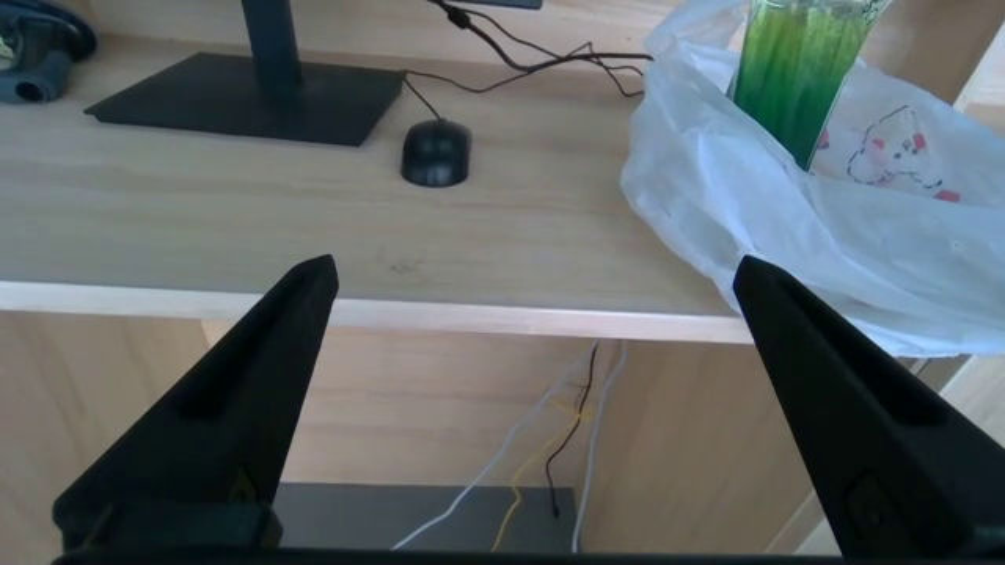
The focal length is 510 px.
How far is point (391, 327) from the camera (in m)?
0.268
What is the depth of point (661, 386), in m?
0.699
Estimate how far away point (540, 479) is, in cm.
112.6
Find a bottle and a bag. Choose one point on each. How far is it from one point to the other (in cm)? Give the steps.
Bottle: at (801, 63), depth ≈ 27.4 cm
Bag: at (817, 204), depth ≈ 24.1 cm
Difference in the image plane ≈ 8.3 cm
Depth difference = 27.4 - 24.1 = 3.3 cm
Distance = √(difference in the image plane² + depth difference²) = √(8.3² + 3.3²) = 8.9 cm
